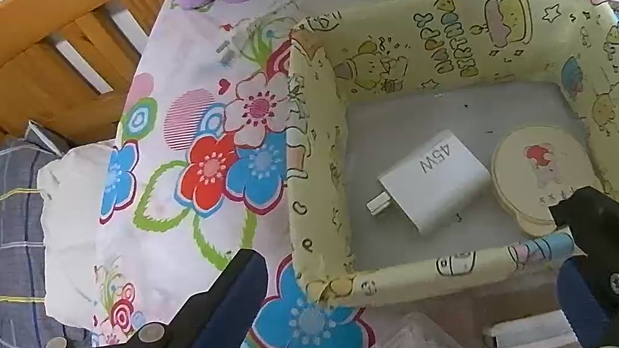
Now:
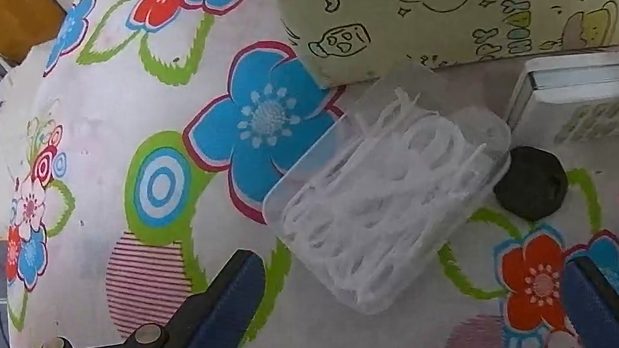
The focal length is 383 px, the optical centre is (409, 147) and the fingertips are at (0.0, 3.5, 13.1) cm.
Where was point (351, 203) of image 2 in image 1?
out of view
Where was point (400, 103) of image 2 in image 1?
[406, 339]
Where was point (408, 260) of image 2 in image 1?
out of view
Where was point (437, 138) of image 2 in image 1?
out of view
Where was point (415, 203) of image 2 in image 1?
out of view
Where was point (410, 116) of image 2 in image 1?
out of view
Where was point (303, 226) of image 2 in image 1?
out of view
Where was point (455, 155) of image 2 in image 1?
out of view
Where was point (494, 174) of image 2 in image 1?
out of view
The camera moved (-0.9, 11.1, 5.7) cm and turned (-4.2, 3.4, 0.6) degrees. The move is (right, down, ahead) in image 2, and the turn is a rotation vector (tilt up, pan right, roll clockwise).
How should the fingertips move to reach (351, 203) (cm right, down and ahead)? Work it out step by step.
Match in image 1: out of view, so can't triangulate
Depth ≈ 13.7 cm
Right of the camera = (x − centre x) × depth ÷ focal length = (351 − 409) × 13.7 ÷ 383 = -2.1 cm
Down from the camera = (y − centre y) × depth ÷ focal length = (203 − 147) × 13.7 ÷ 383 = 2.0 cm
From the fingertips = (right, down, depth) − fingertips = (-2.1, 2.0, 13.7) − (0.0, 3.5, 13.1) = (-2.1, -1.5, 0.6) cm
Would the fingertips close on that exact spot? maybe
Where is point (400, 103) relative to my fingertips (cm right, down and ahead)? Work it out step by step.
Match in image 1: (406, 339)
Lens distortion: too large to triangulate
Depth ≈ 15.0 cm
Right of the camera = (x − centre x) × depth ÷ focal length = (400 − 409) × 15.0 ÷ 383 = -0.4 cm
Down from the camera = (y − centre y) × depth ÷ focal length = (103 − 147) × 15.0 ÷ 383 = -1.7 cm
From the fingertips = (right, down, depth) − fingertips = (-0.4, -1.7, 15.0) − (0.0, 3.5, 13.1) = (-0.4, -5.2, 1.9) cm
Would the fingertips close on that exact spot? no
